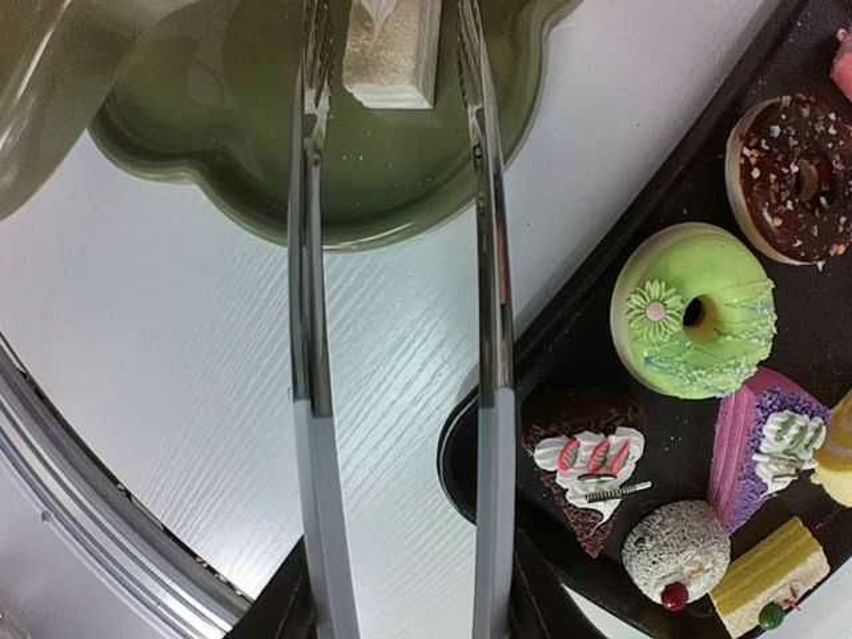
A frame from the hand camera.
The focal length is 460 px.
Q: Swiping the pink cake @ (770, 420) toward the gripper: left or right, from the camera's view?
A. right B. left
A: B.
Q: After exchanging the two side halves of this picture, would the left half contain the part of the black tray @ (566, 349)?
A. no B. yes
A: B.
